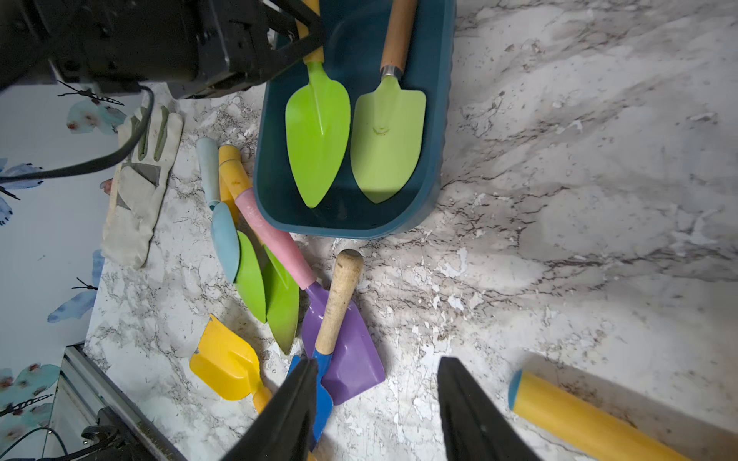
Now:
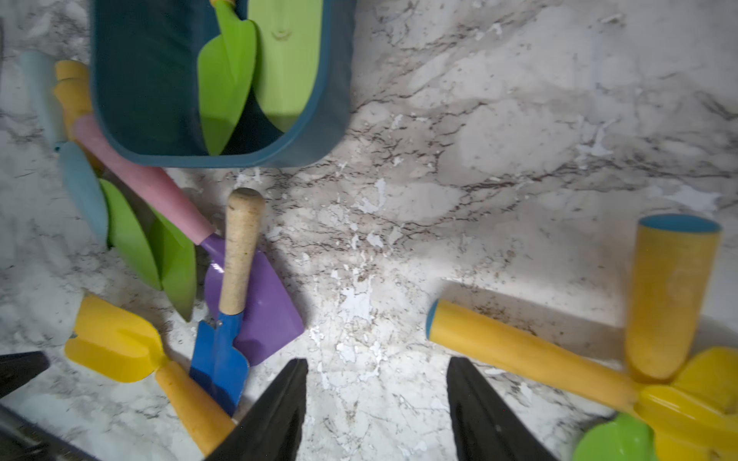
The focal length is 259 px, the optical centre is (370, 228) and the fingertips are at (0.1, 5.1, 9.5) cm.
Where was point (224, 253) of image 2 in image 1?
[326, 300]
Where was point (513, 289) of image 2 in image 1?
[605, 371]
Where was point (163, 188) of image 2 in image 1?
[288, 244]
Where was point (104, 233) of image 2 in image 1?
[234, 272]
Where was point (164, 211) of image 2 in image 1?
[283, 261]
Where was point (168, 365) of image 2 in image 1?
[262, 391]
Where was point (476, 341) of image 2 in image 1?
[564, 421]
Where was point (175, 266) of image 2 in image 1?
[279, 304]
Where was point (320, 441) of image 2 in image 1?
out of view
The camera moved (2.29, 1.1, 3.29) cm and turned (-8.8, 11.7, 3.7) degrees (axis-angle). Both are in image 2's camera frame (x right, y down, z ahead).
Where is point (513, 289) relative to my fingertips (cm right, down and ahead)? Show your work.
In image 1: (605, 371)
Lens distortion: small
Without the rotation = (605, 371) rotated by (8.8, -11.7, -3.7) degrees = (518, 297)
Parallax in y = 297 - 289 = 8 px, too small to triangulate
Depth ~ 16.4 cm
Right of the camera ~ 9.1 cm
Down from the camera ~ 3.6 cm
From the fingertips = (right, down, depth) - fingertips = (9.1, 3.6, 16.4) - (0.1, 5.1, 9.5) = (9.0, -1.5, 6.9) cm
Would the fingertips close on that exact spot? no
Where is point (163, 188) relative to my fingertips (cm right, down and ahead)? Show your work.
In image 1: (288, 244)
Lens distortion: small
Without the rotation = (288, 244) rotated by (8.8, -11.7, -3.7) degrees = (225, 211)
Parallax in x = 225 - 163 = 62 px
Pixels from centre = 225 - 370 = -145 px
Depth = (focal length * move right - pixels from centre * move ahead) / parallax = (259 * 2.29 - (-145) * 3.29) / 62 = (593.11 - (-477.05)) / 62 = 1070.16 / 62 = 17.3 cm
Right of the camera ~ -13.9 cm
Down from the camera ~ -2.5 cm
From the fingertips = (right, down, depth) - fingertips = (-13.9, -2.5, 17.3) - (0.1, 5.1, 9.5) = (-14.0, -7.6, 7.8) cm
Would the fingertips close on that exact spot? no
